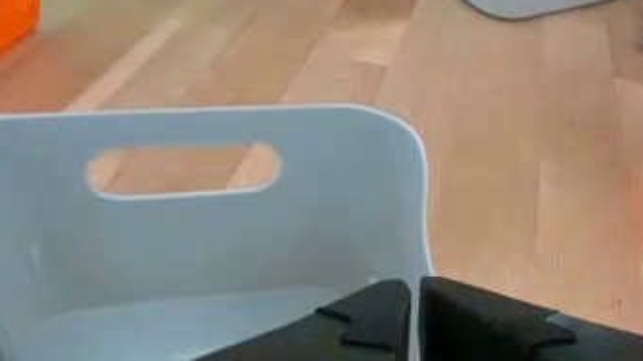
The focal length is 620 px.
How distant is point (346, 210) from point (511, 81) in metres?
0.244

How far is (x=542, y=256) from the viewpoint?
28.6 cm

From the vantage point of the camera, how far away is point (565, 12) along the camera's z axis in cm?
53.2

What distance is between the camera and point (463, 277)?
0.268 metres

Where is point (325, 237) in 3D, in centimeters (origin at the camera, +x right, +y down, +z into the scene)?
(0.2, 2.1, 23.4)

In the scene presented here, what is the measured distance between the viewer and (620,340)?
0.062m

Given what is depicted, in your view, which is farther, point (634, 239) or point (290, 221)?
point (634, 239)

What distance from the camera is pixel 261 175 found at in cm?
30.6

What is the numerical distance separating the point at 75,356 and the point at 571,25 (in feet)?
1.491

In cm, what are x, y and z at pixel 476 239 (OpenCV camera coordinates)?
(7.4, 2.8, 29.0)

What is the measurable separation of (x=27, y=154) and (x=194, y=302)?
0.085 metres

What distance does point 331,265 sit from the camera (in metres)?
0.245

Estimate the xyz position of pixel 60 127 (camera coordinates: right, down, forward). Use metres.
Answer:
(-0.077, -0.015, 0.189)

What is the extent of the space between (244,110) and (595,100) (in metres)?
0.308

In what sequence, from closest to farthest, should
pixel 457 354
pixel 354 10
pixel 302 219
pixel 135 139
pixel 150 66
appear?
pixel 457 354 → pixel 135 139 → pixel 302 219 → pixel 150 66 → pixel 354 10

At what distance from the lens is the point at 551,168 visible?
0.347 meters

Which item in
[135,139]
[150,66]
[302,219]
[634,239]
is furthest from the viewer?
[150,66]

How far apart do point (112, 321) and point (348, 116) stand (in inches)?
4.60

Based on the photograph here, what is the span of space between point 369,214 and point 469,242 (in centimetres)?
8.6

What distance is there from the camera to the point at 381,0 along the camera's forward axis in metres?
0.497

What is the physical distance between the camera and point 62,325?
0.229m

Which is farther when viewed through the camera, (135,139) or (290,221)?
(290,221)

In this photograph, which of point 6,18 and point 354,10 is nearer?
point 6,18
